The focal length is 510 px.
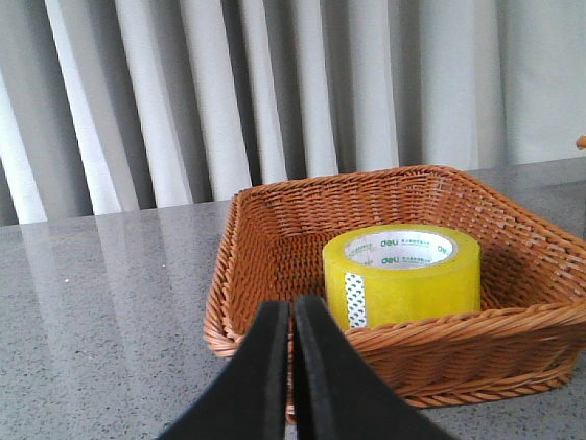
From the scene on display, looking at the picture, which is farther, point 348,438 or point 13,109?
point 13,109

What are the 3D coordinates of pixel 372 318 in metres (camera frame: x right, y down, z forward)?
(0.051, 0.063, 0.330)

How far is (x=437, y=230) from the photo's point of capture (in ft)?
1.282

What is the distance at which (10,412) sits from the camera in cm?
34.1

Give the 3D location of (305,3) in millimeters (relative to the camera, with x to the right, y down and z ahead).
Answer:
(17, -299, 701)

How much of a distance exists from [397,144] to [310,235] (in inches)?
11.75

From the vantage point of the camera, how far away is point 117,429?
31.2cm

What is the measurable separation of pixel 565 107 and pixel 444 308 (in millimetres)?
570

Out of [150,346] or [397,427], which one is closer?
[397,427]

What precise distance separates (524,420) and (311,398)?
9.78 inches

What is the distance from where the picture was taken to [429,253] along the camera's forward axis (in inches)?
15.39

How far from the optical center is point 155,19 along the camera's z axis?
702mm

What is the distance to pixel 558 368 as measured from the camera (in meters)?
0.293

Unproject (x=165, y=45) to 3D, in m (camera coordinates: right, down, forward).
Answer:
(-0.180, -0.247, 0.722)

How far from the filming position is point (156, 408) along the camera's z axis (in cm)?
32.6

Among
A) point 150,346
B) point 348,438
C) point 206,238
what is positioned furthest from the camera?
point 206,238

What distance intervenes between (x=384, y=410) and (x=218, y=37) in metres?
0.706

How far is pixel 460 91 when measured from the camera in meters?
0.748

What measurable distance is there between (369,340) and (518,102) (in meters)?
0.630

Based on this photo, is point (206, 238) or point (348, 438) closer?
point (348, 438)

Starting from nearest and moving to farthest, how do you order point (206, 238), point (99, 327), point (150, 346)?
1. point (150, 346)
2. point (99, 327)
3. point (206, 238)

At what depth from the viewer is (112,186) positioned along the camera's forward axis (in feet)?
2.474

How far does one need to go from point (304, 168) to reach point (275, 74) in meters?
0.155
